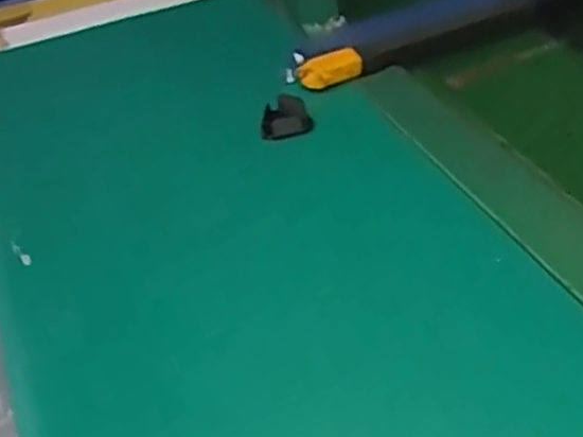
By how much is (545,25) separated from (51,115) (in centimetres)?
57.7

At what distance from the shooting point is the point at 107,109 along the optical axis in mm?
910

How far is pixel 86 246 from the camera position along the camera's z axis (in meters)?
1.127

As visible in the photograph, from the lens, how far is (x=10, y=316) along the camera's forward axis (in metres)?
1.212

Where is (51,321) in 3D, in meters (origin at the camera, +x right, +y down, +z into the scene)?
(-0.412, 0.178, 1.225)

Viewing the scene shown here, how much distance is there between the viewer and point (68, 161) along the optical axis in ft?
3.262

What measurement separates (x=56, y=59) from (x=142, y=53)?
10.5 cm

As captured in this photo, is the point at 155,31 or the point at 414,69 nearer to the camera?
the point at 414,69

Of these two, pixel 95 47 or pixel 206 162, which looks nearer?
pixel 95 47

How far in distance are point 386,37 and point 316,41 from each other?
0.061 meters

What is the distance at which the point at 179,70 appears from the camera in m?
0.835

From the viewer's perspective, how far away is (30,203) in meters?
1.075

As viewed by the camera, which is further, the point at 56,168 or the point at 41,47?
the point at 56,168

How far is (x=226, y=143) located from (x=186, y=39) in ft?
0.685

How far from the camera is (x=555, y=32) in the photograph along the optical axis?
0.620m

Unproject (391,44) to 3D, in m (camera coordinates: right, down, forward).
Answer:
(0.085, -0.148, 0.598)

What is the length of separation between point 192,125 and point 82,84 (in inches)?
7.45

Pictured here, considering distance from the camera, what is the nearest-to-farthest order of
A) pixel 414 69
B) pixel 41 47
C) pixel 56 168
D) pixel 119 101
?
pixel 414 69
pixel 41 47
pixel 119 101
pixel 56 168

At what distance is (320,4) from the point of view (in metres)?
0.655

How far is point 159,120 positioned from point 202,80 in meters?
0.147

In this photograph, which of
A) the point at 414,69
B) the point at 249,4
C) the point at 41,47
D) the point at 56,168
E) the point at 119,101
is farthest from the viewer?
the point at 56,168

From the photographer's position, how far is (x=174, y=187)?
109.3 cm

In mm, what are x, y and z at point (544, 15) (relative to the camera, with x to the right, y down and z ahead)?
(224, -180, 623)
